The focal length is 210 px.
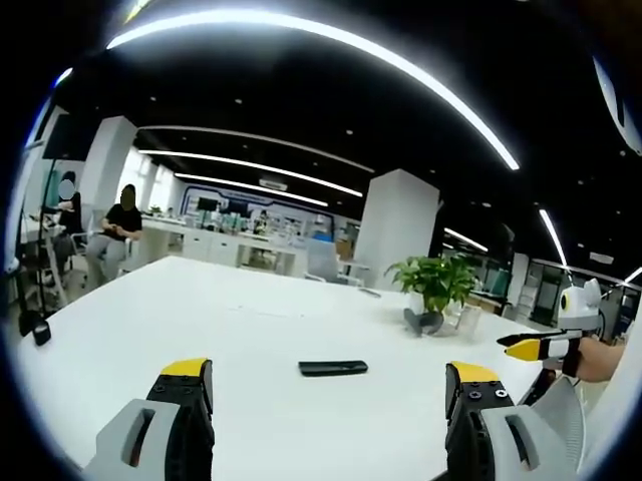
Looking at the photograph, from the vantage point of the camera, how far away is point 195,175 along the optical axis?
4.153m

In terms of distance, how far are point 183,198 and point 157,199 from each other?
81.8cm

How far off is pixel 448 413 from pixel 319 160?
13.423 feet

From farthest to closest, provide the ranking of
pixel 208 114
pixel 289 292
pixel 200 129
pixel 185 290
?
pixel 200 129, pixel 208 114, pixel 289 292, pixel 185 290

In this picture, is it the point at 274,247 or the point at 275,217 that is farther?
the point at 275,217

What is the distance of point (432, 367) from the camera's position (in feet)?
1.517

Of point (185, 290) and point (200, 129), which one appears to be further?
point (200, 129)

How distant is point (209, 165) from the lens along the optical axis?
401.9 centimetres

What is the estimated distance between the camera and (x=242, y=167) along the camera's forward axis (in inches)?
168.27

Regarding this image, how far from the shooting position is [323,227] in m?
4.765

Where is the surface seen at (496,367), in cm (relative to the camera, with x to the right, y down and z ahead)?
(51.9, 34.3, 45.5)

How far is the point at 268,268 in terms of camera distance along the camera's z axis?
4.403 meters

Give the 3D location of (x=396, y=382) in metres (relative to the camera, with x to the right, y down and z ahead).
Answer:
(0.138, 0.264, 0.384)

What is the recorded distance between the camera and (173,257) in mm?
929

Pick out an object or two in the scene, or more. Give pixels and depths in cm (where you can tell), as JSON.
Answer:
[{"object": "white table", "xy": [149, 311]}, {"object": "remote control", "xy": [333, 369], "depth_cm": 38.9}]

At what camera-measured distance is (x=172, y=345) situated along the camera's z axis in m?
0.302

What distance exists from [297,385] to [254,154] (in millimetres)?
4286

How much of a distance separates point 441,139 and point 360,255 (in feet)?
7.453
